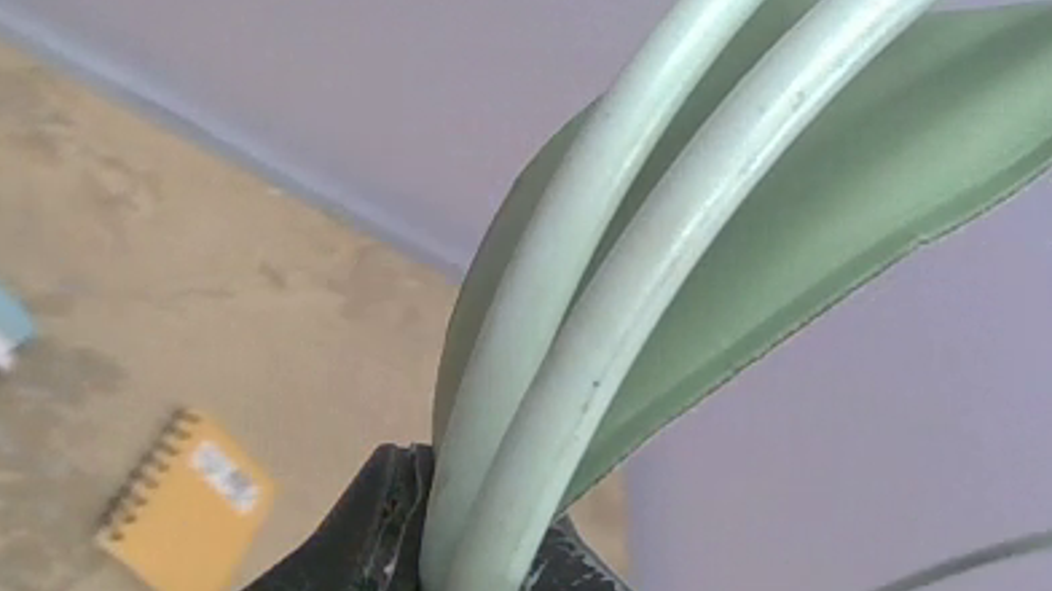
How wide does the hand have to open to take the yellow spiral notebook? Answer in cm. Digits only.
8.4
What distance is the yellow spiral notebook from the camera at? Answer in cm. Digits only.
67.0
